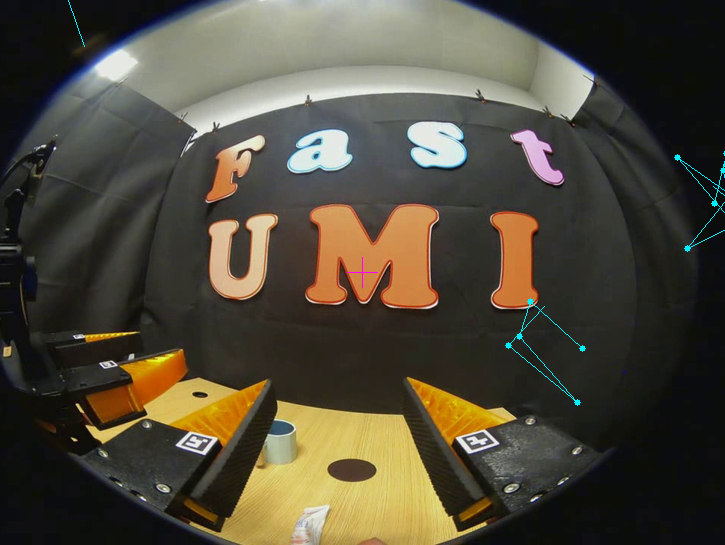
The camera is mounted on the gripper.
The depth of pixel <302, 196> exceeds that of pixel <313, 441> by 285 mm.
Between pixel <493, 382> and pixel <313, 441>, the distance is 523 mm.
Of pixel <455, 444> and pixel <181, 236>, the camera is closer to pixel <455, 444>.
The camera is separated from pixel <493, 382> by 564 mm.
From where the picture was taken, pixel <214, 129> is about 860 mm away.
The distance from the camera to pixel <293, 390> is 660 mm.
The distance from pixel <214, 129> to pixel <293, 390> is 1394 mm.
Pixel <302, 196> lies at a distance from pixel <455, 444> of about 772 mm.
